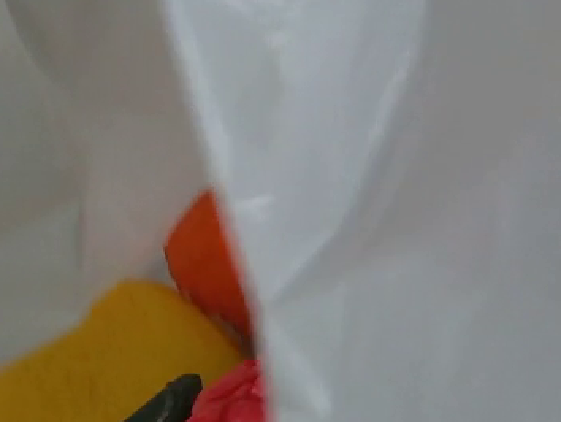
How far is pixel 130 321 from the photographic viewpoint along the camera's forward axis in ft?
0.640

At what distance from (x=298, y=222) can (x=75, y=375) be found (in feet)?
0.389

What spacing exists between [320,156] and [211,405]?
3.9cm

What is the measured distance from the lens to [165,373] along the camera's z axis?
0.187 metres

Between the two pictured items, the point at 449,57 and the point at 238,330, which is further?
the point at 238,330

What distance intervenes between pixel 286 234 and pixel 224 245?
11.7 centimetres

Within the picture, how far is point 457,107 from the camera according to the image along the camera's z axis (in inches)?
3.71

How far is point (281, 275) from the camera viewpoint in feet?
0.303

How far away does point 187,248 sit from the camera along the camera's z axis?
21.5cm

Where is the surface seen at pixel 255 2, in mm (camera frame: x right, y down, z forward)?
(-4, -35, 104)

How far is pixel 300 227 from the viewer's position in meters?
0.095

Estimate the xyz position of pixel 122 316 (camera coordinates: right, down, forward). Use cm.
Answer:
(-4.6, 3.1, 19.6)

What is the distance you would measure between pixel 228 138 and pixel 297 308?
0.096ft

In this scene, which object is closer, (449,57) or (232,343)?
(449,57)

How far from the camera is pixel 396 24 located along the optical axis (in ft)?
0.317

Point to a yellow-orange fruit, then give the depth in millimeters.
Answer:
(78,394), 185 millimeters

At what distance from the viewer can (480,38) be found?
94 millimetres
